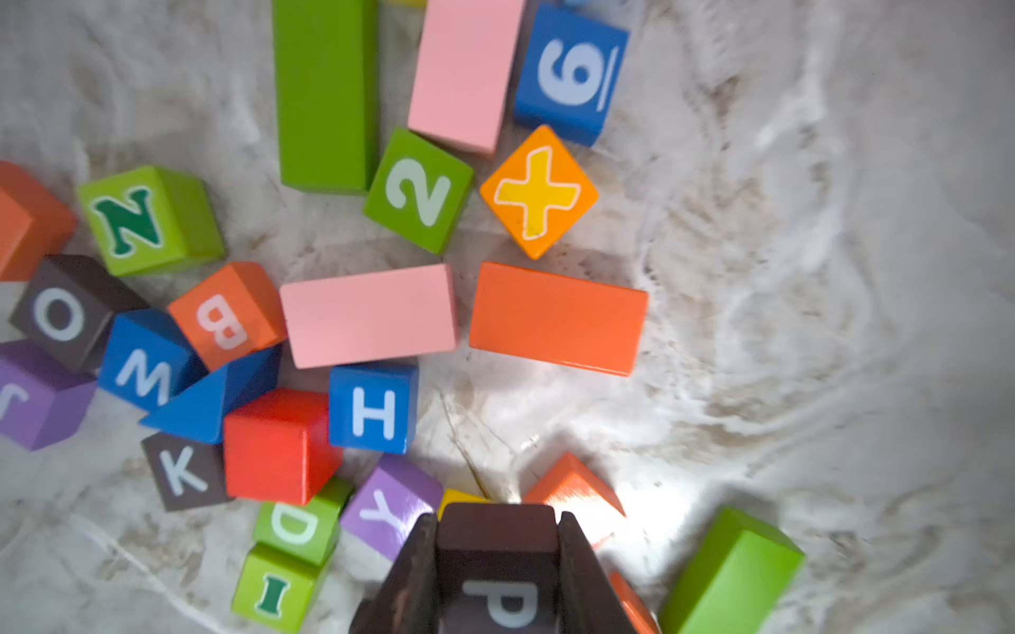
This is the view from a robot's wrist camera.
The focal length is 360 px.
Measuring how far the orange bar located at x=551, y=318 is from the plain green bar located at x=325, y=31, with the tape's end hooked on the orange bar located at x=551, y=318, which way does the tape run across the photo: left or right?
Left.

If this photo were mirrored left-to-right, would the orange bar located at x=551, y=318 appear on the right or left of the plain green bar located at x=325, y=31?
Left.

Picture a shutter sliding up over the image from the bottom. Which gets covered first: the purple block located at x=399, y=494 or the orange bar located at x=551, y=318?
The purple block.

